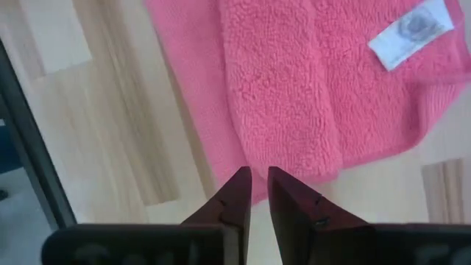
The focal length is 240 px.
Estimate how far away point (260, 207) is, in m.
0.156
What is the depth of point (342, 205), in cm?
15.1
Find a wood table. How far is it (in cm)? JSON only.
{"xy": [96, 126], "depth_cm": 15.4}
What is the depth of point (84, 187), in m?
0.163
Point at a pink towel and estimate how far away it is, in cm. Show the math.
Location: (294, 87)
Endpoints: (186, 101), (451, 101)
Apparent size = 451 - 186 = 265 px
True size ≈ 15.3 cm
Distance from the camera = focal length · true size / apparent size = 240 · 15.3 / 265 = 13.9 cm
